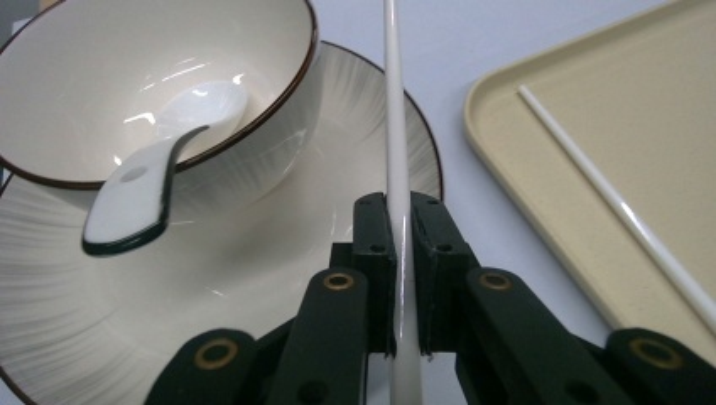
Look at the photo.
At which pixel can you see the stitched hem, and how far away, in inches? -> no stitched hem in this image
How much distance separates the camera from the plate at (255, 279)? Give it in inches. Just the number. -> 6.0
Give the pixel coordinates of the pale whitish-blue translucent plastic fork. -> can't see any pale whitish-blue translucent plastic fork
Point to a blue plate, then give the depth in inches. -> blue plate not visible
